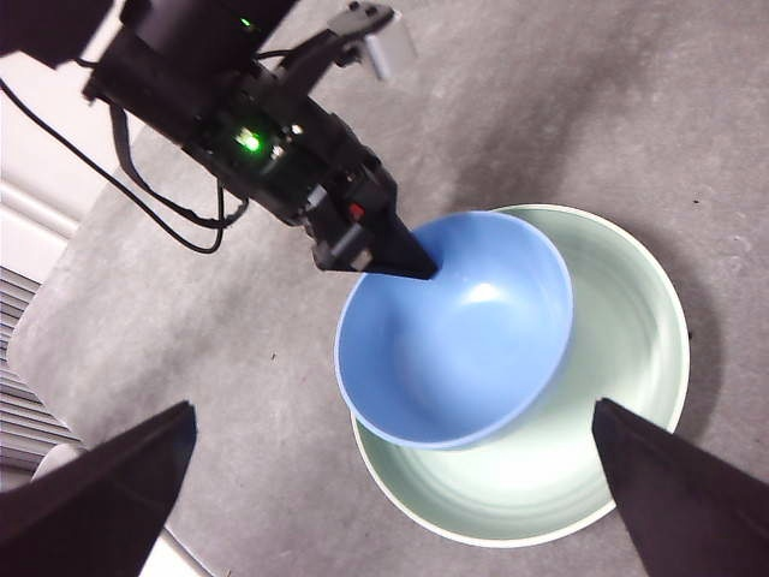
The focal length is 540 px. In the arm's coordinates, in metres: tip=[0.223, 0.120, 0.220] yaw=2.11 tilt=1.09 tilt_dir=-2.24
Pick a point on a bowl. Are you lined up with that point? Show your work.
Bowl: pixel (463, 331)
Going straight down, the gripper lands at: (622, 549)
Error right in the picture: about -0.061 m
Error up in the picture: about 0.125 m
Picture right, in the arm's axes = (cos(yaw), sin(yaw)) = (cos(2.11), sin(2.11)) = (-0.513, 0.858)
Picture up, in the arm's axes = (-sin(yaw), cos(yaw)) = (-0.858, -0.513)
Move = error right * picture right + error up * picture up = -0.061 * (-0.513, 0.858) + 0.125 * (-0.858, -0.513) = (-0.076, -0.116) m
New position = tip + move = (0.223, 0.120) + (-0.076, -0.116) = (0.147, 0.004) m
Length of the move = sqrt((-0.076)^2 + (-0.116)^2) = 0.139 m
Lined up (within 0.02 m)? 0.139 >= 0.02, so no
